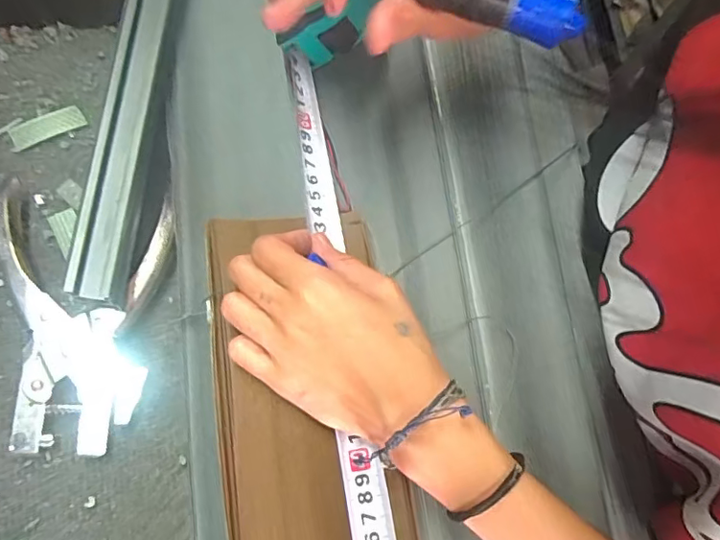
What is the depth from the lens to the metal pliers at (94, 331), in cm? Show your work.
Opposite edges: (19, 183), (10, 451)
Actual size across the view ≈ 14.6 cm
Size in pixels = √((19 − 10)² + (451 − 183)²) = 268 px
Focal length ≈ 530 px
Distance from the camera = focal length × actual size / size in pixels = 530 × 14.6 / 268 = 28.9 cm
